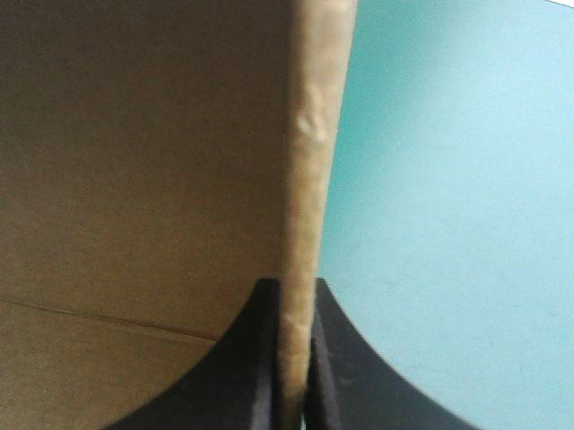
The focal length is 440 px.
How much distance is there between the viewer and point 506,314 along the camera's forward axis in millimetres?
237

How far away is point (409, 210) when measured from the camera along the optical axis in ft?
0.902

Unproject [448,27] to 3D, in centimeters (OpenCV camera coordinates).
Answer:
(14.3, -14.7, 39.3)

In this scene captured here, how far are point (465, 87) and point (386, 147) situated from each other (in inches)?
3.75

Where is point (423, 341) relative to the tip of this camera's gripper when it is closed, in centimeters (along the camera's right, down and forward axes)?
(6.9, 4.3, 10.4)

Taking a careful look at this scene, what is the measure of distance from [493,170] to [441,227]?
63 mm

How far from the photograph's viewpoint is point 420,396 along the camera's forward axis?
0.227ft

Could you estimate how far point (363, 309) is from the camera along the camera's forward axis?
235 millimetres

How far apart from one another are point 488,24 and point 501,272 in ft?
0.821

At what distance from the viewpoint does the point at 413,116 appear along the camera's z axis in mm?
325

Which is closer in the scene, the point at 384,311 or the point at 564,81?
the point at 384,311

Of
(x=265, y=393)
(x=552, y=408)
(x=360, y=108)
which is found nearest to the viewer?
(x=265, y=393)

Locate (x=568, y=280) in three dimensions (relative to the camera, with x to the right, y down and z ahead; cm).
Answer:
(15.8, 4.9, 25.1)

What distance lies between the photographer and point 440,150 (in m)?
0.305

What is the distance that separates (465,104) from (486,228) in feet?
0.361

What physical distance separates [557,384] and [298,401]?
0.609 feet

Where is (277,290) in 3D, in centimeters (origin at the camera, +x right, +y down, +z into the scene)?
(-0.2, 2.3, 10.7)

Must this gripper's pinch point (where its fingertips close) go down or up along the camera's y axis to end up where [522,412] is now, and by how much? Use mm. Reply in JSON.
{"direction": "down", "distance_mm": 70}

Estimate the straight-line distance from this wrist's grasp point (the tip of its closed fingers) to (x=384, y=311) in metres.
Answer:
0.127

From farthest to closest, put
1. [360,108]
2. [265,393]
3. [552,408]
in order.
[360,108]
[552,408]
[265,393]

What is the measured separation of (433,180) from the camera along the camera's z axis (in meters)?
0.290

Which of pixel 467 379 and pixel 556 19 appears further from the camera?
pixel 556 19

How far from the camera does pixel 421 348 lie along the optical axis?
0.224 meters

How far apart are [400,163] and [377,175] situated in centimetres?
2.0

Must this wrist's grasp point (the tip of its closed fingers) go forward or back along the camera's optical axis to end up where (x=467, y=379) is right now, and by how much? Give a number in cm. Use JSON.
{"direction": "forward", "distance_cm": 9.4}

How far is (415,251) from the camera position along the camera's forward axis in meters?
0.258

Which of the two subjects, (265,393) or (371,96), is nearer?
(265,393)
